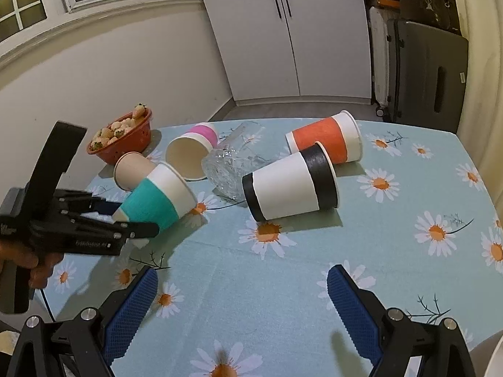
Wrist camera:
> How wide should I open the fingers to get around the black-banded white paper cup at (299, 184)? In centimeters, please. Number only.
5.9
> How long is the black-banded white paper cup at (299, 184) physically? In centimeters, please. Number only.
9.1
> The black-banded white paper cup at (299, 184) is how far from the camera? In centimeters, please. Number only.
21.0
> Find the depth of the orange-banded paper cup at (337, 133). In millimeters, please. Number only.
245
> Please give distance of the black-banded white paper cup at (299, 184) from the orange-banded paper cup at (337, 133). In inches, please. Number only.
3.9
